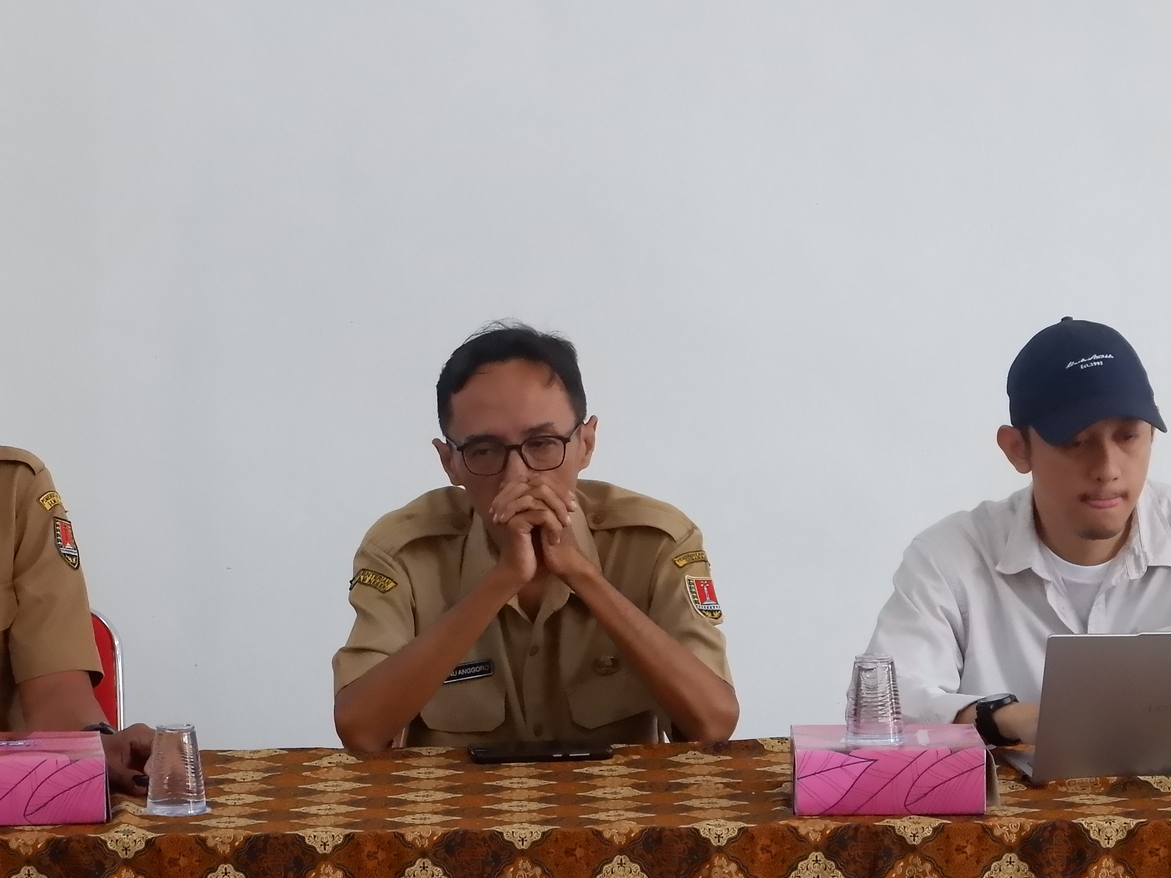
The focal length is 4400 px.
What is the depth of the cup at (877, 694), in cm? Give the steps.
Opposite edges: (876, 654), (873, 746)
Physical span ≈ 10.1 cm
Span in pixels = √((876 - 873)² + (746 - 654)²) = 92 px
Distance from the camera = focal length × physical span / span in pixels = 4400 × 10.1 / 92 = 483.0 cm
